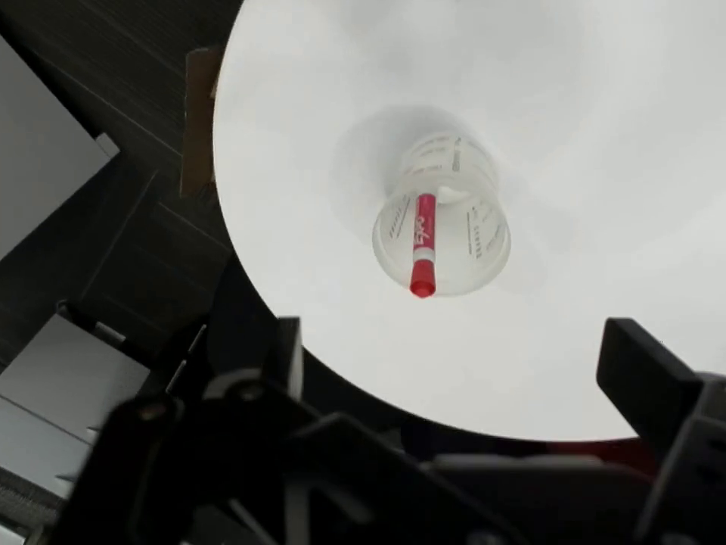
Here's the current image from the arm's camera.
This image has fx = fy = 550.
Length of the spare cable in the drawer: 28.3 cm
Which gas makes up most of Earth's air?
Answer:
Nitrogen
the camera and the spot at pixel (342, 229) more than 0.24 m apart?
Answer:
yes
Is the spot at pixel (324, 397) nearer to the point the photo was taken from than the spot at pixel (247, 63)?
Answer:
no
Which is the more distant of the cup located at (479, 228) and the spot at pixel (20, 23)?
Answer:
the spot at pixel (20, 23)
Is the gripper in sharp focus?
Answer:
No, it's somewhat blurry
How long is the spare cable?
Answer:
The spare cable is 28.3 cm long.
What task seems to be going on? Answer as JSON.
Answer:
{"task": "putting a marker in a cup or taking it out"}
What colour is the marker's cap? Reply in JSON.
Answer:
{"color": "red"}
